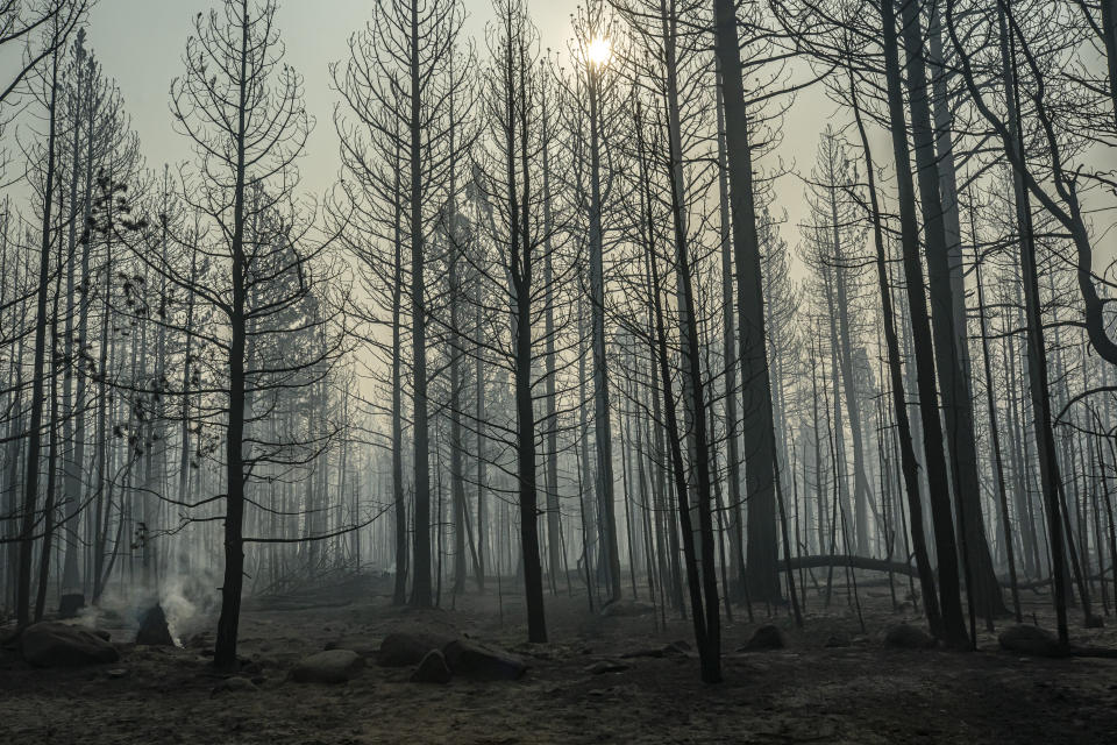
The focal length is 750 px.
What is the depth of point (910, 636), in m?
5.826
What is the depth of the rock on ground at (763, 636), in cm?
600.0
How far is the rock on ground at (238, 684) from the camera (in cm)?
528.9
